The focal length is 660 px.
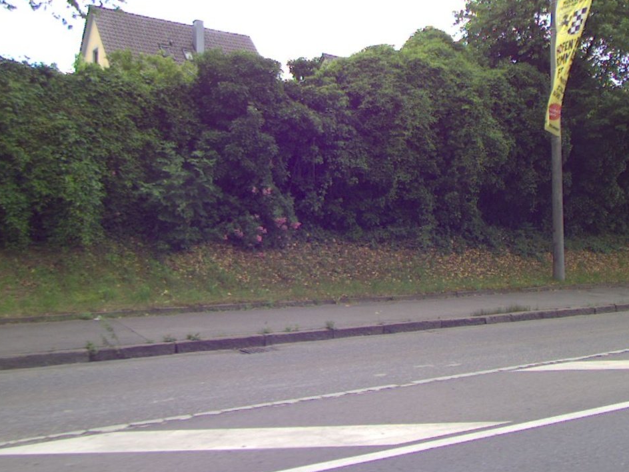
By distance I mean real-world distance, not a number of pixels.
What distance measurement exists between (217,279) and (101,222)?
8.99 ft

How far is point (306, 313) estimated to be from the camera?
11.3m

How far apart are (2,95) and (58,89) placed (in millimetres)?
1107

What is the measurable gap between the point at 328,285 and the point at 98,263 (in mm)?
4562

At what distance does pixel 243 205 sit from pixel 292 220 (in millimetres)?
1149

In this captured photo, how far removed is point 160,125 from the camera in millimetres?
14035

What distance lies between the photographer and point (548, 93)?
1684 cm

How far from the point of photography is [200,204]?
47.0 ft

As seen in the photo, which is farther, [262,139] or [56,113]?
[262,139]

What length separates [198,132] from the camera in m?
14.0

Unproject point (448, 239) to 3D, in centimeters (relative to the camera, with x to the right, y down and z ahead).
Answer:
(355, 6, 1751)

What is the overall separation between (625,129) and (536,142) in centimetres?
407

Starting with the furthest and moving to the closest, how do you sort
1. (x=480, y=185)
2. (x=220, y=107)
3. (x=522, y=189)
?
(x=522, y=189), (x=480, y=185), (x=220, y=107)

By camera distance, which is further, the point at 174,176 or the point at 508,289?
the point at 508,289

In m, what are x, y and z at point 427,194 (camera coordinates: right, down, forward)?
(2.87, -1.03, 16.70)

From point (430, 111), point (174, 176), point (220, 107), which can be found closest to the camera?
point (174, 176)

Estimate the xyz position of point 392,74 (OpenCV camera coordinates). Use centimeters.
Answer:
(192, -384, 1611)

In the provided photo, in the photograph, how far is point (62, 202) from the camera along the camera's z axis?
12360 mm

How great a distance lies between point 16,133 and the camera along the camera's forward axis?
12195 millimetres

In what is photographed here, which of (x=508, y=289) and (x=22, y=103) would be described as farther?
(x=508, y=289)

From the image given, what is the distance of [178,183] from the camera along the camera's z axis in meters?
13.9

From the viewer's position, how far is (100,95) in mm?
13096

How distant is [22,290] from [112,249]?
2.26 m
